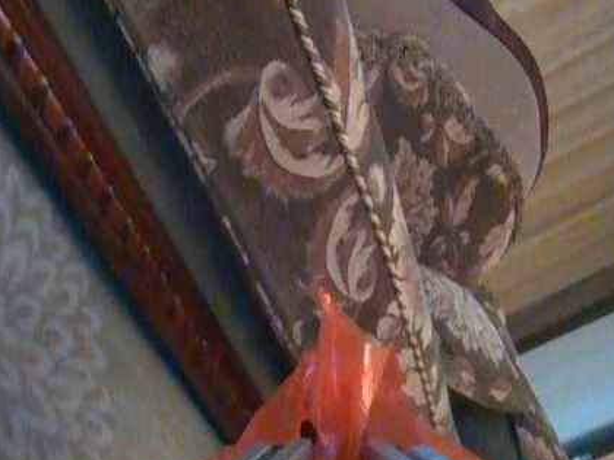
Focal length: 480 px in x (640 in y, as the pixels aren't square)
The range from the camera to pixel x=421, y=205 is 1.4 m.
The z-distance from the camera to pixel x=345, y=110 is 0.6 m.
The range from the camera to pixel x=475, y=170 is 1.4 m.
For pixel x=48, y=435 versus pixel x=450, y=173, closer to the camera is pixel x=48, y=435.
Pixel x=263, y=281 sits 0.6 m from the camera.
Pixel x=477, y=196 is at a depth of 1.5 m.
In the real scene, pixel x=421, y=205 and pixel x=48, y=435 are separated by 1.1 m, point to point.
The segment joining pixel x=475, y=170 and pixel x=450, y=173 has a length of 0.1 m.
